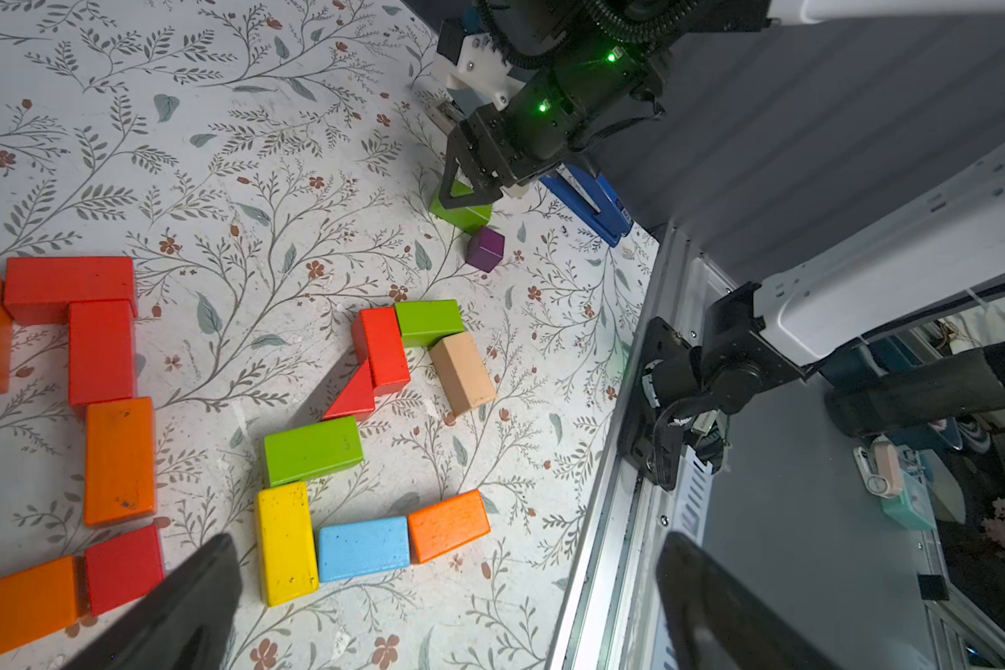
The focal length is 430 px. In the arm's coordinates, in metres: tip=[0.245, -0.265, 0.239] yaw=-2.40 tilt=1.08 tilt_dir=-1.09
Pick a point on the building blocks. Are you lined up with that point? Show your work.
Building blocks: pixel (312, 452)
Going straight down, the gripper lands at: (300, 576)
Error right in the picture ≈ -0.005 m (measured parallel to the ground, though from here the point appears right of the landing spot)
Error up in the picture ≈ 0.064 m
Picture right, in the arm's axes = (cos(yaw), sin(yaw)) = (cos(-2.40), sin(-2.40)) = (-0.737, -0.675)
Picture up, in the arm's axes = (-sin(yaw), cos(yaw)) = (0.675, -0.737)
Move = error right × picture right + error up × picture up = -0.005 × (-0.737, -0.675) + 0.064 × (0.675, -0.737) = (0.047, -0.044) m
New position = tip + move = (0.245, -0.265) + (0.047, -0.044) = (0.292, -0.309) m
Distance to move = √(0.047² + (-0.044)²) = 0.064 m
Lined up (within 0.02 m)? 0.064 ≥ 0.02, so no
